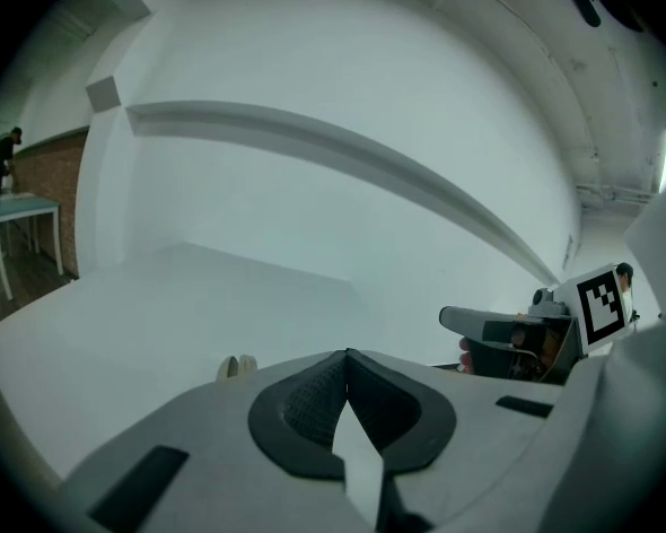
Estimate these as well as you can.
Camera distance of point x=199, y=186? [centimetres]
Approximately 74.4 centimetres.
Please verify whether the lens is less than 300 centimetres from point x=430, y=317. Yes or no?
Yes
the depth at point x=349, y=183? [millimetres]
I'd estimate 834 millimetres.
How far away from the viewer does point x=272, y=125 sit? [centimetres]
Its depth is about 69.6 centimetres.
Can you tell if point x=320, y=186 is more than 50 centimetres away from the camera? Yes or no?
Yes
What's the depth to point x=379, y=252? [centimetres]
It's about 97.2 centimetres away.
